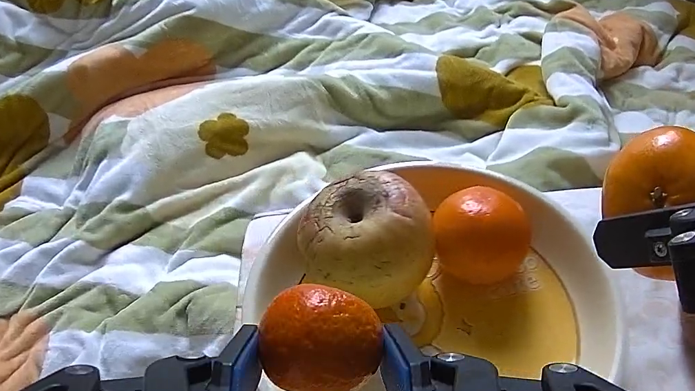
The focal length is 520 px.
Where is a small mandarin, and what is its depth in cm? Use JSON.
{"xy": [321, 340], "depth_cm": 12.2}
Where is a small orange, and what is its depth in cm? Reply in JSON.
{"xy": [481, 233], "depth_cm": 25.5}
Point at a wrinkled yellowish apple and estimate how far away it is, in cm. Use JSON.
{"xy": [364, 246], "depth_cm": 23.4}
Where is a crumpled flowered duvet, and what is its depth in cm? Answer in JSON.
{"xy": [185, 125], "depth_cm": 63.3}
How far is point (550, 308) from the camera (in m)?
0.262
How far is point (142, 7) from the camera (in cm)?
74.3
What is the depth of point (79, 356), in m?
0.461
